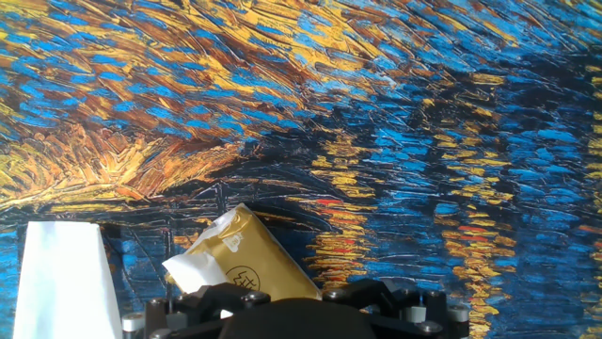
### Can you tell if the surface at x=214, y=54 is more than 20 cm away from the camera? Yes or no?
yes

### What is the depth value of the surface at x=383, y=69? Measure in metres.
roughly 0.421 m

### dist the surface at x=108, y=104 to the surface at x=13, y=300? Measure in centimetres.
roughly 21.1 cm

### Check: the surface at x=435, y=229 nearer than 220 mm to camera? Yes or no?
no

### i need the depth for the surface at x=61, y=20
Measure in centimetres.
roughly 41.5 cm

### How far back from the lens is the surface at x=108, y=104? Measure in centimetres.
roughly 41.5 cm

